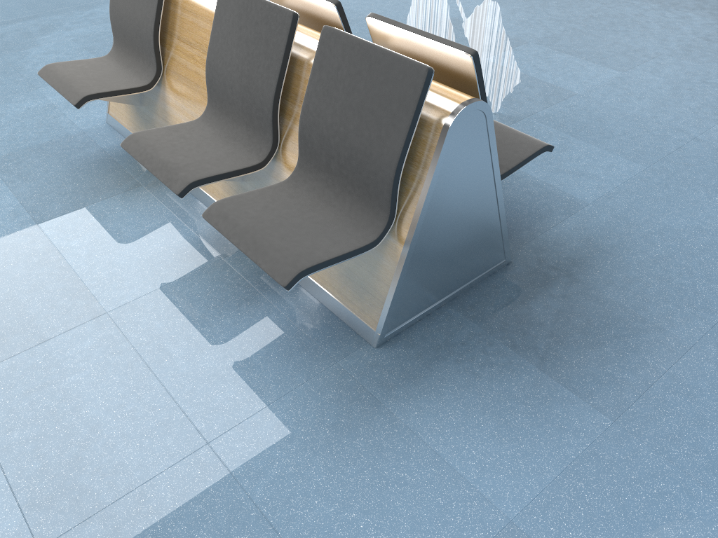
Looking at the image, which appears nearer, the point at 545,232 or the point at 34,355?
the point at 34,355

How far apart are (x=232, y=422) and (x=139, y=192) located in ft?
4.75

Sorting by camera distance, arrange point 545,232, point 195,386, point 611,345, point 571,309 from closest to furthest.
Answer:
point 195,386, point 611,345, point 571,309, point 545,232

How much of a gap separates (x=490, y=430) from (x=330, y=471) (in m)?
0.50

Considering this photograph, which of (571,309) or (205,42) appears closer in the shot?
(571,309)

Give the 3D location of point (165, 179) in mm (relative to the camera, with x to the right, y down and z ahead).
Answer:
(-702, -325, 2258)

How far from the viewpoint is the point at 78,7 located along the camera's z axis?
509cm

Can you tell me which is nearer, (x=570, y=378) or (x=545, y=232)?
(x=570, y=378)

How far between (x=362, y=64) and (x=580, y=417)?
4.21 feet

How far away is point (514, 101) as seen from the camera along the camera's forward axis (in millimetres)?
3665

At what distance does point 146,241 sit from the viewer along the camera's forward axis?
2619 mm

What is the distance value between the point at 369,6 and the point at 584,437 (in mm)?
4210

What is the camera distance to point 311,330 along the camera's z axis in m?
2.21

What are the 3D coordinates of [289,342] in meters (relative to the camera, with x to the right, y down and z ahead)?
(-0.24, 0.25, 2.16)

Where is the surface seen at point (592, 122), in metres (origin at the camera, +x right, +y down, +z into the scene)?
(1.30, -0.82, 3.46)

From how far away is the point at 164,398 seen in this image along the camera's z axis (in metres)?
1.98

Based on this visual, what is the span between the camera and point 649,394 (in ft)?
6.50

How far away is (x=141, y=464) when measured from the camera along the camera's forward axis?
1791mm

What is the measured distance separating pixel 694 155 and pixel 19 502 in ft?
10.7

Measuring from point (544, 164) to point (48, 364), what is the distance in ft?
7.77

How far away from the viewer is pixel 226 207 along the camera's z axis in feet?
6.82

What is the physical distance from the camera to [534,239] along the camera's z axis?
2.62 m

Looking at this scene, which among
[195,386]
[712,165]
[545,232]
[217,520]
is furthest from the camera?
[712,165]
